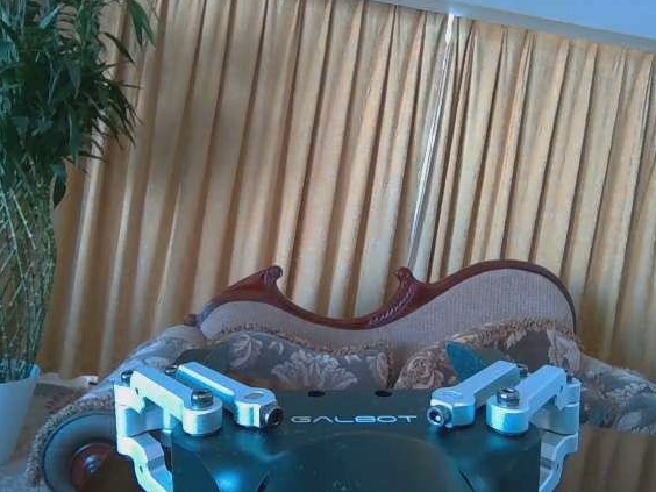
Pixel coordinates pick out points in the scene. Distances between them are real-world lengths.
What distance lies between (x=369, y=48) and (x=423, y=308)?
1449 mm

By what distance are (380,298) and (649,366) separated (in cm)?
163.5

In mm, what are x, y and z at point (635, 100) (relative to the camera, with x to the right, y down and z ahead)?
(1767, -837, 2657)

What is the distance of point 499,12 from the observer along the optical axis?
241.8 cm

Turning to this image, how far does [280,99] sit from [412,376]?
1.59 metres

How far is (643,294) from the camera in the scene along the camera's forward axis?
2.70 meters

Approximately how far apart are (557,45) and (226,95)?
1.88 meters

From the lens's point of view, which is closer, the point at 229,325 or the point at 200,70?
the point at 229,325

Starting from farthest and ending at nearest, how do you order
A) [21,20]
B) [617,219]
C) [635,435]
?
[617,219], [21,20], [635,435]

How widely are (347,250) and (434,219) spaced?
51.6cm

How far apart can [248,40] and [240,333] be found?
1.61 metres

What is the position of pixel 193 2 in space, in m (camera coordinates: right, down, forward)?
(-0.718, -1.300, 2.411)

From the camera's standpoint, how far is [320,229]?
2.50 meters

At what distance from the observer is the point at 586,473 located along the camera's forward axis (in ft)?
2.09

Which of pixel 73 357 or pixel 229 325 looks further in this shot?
pixel 73 357

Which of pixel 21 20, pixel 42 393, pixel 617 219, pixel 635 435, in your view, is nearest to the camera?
pixel 635 435

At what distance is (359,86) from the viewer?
249.9 cm

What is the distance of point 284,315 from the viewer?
1.93 metres

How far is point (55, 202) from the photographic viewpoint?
195.6 cm

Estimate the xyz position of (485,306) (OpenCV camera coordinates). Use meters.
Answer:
(0.669, 0.257, 1.964)

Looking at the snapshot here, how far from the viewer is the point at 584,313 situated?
104.82 inches

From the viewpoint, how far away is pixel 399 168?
2.51 meters

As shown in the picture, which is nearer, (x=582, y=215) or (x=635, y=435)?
(x=635, y=435)
